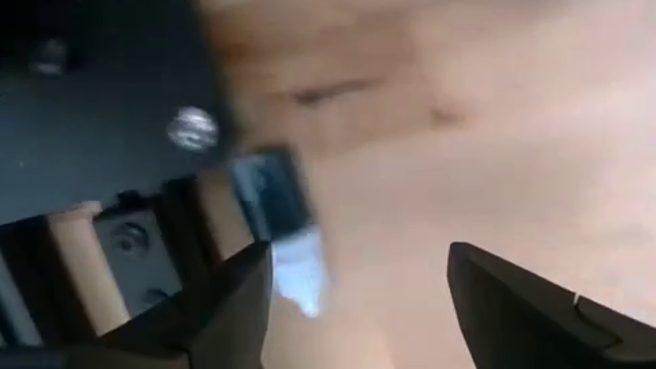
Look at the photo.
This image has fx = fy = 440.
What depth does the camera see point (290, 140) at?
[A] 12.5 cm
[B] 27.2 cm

[A] 12.5 cm

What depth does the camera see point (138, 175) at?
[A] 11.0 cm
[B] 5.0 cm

[A] 11.0 cm

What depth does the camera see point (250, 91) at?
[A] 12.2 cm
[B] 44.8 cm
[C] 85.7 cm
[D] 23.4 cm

[A] 12.2 cm

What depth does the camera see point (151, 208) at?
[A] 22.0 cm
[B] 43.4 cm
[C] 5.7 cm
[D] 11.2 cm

[D] 11.2 cm

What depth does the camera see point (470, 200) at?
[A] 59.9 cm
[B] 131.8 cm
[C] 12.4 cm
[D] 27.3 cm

[C] 12.4 cm

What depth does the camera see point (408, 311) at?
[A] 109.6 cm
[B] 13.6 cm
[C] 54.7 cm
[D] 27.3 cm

[B] 13.6 cm

